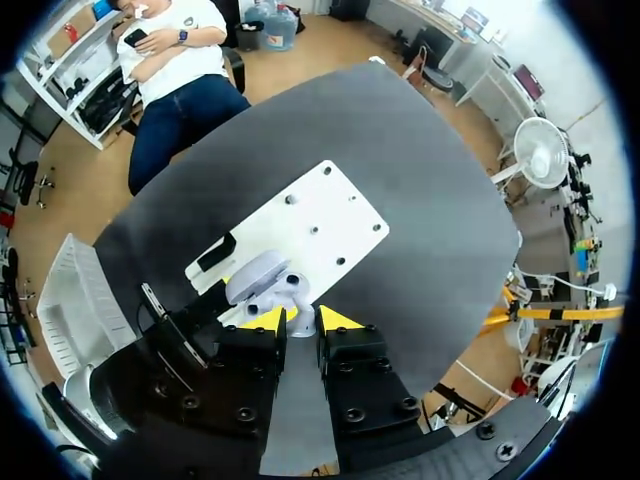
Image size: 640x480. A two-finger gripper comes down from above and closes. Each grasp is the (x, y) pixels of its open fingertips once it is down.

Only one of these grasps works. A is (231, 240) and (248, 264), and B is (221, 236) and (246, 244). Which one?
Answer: B

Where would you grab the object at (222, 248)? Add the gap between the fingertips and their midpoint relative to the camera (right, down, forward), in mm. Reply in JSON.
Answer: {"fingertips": [[212, 242], [228, 266]], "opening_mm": 43, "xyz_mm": [-127, 31, 289]}

